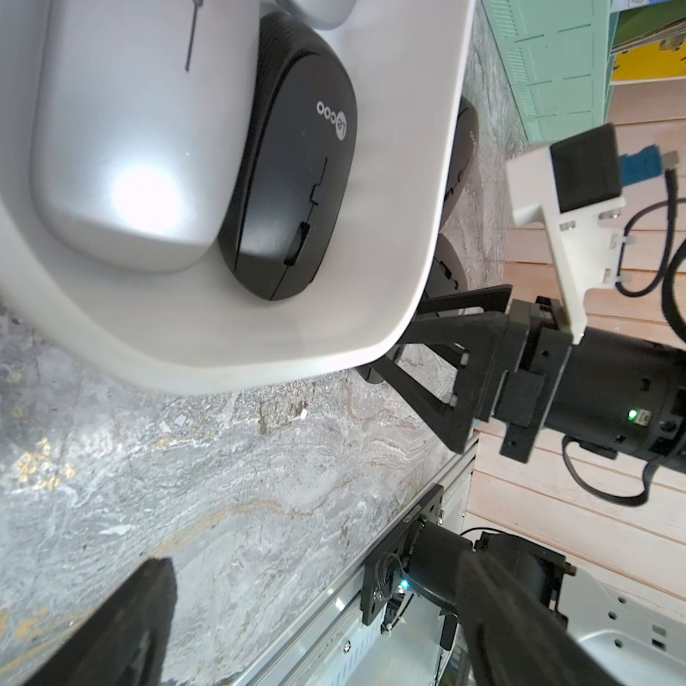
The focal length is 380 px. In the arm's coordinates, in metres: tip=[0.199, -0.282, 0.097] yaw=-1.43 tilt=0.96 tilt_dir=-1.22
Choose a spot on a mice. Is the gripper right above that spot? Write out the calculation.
Mice: at (148, 77)
Spot straight below the gripper: (133, 457)
Error right in the image ≈ 0.001 m
Error up in the image ≈ 0.109 m
Image right, in the arm's axes = (cos(yaw), sin(yaw)) = (cos(-1.43), sin(-1.43)) = (0.140, -0.990)
Image up, in the arm's axes = (-sin(yaw), cos(yaw)) = (0.990, 0.140)
Move = error right · image right + error up · image up = 0.001 · (0.140, -0.990) + 0.109 · (0.990, 0.140) = (0.108, 0.014) m
New position = tip + move = (0.199, -0.282) + (0.108, 0.014) = (0.307, -0.268) m
Length of the move = √(0.108² + 0.014²) = 0.109 m
Lined up (within 0.02 m)? 0.109 ≥ 0.02, so no
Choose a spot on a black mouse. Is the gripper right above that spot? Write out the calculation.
Black mouse: at (300, 141)
Spot straight below the gripper: (133, 457)
Error right in the image ≈ 0.055 m
Error up in the image ≈ 0.102 m
Image right, in the arm's axes = (cos(yaw), sin(yaw)) = (cos(-1.43), sin(-1.43)) = (0.140, -0.990)
Image up, in the arm's axes = (-sin(yaw), cos(yaw)) = (0.990, 0.140)
Move = error right · image right + error up · image up = 0.055 · (0.140, -0.990) + 0.102 · (0.990, 0.140) = (0.109, -0.040) m
New position = tip + move = (0.199, -0.282) + (0.109, -0.040) = (0.308, -0.322) m
Length of the move = √(0.109² + (-0.040)²) = 0.116 m
Lined up (within 0.02 m)? 0.116 ≥ 0.02, so no
